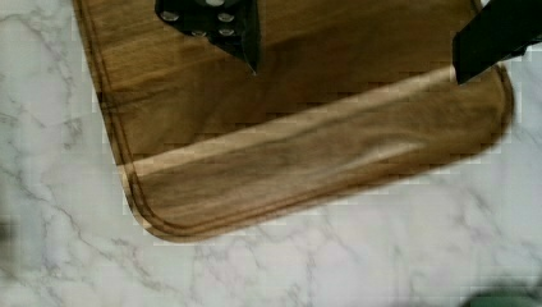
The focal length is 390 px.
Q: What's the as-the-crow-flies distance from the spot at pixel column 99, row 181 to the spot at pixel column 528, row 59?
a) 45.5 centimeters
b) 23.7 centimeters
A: a)
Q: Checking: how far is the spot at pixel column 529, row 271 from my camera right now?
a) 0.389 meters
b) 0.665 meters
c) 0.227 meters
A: a)
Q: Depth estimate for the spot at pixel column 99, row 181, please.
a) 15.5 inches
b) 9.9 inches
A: a)
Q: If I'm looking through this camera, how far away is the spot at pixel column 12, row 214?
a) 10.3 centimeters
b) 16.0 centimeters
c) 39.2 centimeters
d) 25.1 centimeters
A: c)
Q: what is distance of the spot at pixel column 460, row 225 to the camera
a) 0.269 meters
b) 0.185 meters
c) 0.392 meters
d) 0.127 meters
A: c)
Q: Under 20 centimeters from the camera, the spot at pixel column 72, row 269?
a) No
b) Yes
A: a)
